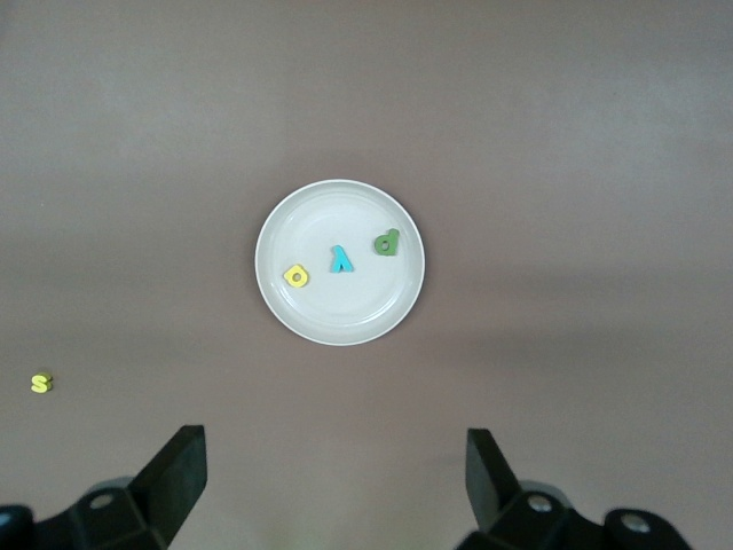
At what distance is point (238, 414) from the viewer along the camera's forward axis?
1.932 ft

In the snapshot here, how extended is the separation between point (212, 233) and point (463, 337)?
337mm

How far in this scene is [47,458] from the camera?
0.60 meters

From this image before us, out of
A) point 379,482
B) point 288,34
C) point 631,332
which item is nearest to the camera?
point 288,34

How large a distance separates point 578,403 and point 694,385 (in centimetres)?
15.3

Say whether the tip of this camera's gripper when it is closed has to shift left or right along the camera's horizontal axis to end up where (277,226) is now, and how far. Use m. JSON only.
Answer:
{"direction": "left", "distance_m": 0.097}

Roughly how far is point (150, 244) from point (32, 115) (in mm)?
193

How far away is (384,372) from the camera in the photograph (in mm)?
575

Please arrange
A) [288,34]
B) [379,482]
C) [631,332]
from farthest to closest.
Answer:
[379,482], [631,332], [288,34]

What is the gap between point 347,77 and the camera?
497 millimetres

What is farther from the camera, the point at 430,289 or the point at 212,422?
the point at 212,422

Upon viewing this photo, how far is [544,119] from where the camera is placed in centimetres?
50.7

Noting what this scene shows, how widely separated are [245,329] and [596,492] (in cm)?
53.0

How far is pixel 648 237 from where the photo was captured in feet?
1.76

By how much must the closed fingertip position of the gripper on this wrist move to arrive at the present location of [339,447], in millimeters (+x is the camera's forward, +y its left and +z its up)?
(436, 30, -172)

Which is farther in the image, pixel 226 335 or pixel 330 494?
pixel 330 494

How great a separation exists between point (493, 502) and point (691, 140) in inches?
22.31

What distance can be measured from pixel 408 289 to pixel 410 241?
0.190ft

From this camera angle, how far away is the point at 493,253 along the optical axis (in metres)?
0.54

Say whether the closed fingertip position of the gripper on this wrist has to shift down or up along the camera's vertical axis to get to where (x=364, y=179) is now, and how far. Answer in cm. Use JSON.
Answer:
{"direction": "up", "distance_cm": 17.4}

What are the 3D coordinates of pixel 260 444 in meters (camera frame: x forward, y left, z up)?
(0.599, 0.148, -0.227)

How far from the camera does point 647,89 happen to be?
0.50 meters

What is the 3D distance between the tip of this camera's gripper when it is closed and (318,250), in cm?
38.7

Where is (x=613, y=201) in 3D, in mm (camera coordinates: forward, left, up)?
(527, -292, 91)

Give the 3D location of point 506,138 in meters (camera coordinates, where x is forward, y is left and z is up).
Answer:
(0.511, -0.159, 0.160)

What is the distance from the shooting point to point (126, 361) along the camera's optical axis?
0.57 m

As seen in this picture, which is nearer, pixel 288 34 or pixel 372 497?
pixel 288 34
